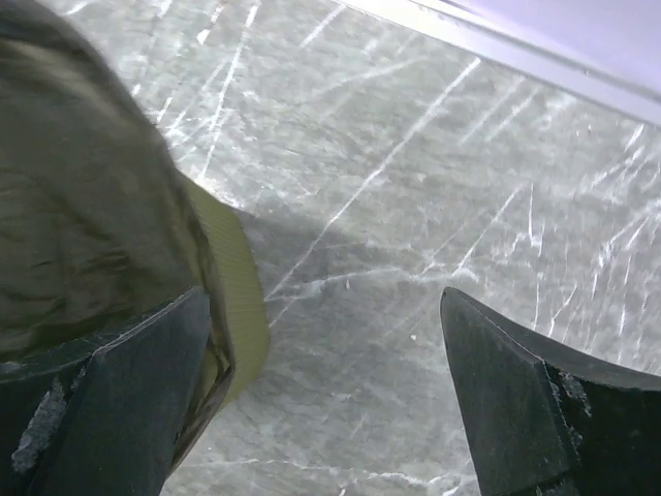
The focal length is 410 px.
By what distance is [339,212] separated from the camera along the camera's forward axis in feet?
1.289

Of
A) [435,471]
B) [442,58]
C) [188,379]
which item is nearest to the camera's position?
[188,379]

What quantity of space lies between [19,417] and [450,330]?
11.6 cm

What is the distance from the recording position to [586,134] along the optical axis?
0.375m

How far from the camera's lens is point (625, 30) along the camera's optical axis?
0.360 m

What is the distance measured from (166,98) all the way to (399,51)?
0.248 metres

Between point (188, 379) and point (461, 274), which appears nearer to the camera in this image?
point (188, 379)

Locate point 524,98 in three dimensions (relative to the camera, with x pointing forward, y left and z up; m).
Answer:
(0.385, -0.178, 0.141)

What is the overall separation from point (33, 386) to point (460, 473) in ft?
1.223

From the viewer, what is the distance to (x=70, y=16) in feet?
1.492

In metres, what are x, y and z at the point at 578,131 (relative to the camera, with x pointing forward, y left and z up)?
(0.376, -0.225, 0.107)

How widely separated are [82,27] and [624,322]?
2.072 ft

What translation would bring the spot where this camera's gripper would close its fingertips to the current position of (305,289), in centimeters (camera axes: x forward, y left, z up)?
(23.9, 2.6, -2.3)

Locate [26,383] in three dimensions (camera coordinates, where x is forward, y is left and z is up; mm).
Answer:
(64, 50, -22)

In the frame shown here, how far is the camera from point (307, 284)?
1.274ft

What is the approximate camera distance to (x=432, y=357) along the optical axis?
1.206ft

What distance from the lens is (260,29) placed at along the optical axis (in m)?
0.426

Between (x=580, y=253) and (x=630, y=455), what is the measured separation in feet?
1.169

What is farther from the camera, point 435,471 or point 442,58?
point 442,58

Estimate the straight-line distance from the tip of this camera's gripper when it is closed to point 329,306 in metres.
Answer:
0.237

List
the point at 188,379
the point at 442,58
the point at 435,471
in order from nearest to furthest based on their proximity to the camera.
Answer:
the point at 188,379, the point at 435,471, the point at 442,58

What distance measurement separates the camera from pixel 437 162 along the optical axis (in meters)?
0.388

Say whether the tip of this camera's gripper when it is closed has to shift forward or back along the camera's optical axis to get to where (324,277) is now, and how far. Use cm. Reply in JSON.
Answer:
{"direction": "forward", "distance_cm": 23.8}

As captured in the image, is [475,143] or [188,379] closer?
[188,379]

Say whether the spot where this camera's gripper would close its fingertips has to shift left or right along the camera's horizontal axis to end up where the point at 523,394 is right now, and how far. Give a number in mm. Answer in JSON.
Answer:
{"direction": "right", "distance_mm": 43}

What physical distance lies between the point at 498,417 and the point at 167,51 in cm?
47.7

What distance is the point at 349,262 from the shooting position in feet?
1.267
